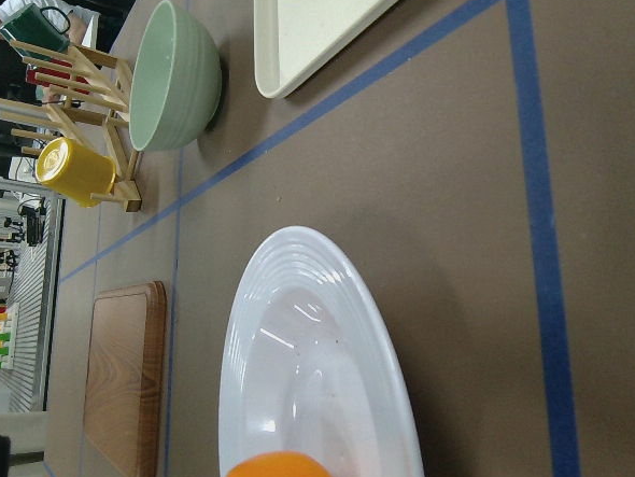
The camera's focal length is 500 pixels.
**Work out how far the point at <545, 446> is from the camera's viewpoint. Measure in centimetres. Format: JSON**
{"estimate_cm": 17.1}

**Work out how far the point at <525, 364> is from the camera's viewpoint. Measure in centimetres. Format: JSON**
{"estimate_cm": 18.1}

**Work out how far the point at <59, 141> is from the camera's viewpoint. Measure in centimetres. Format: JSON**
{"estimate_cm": 62.3}

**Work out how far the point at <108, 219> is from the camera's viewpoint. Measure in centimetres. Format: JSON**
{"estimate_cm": 79.8}

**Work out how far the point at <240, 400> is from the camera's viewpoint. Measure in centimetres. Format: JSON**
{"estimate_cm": 28.6}

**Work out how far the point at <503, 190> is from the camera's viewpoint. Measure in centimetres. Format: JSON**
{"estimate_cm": 19.7}

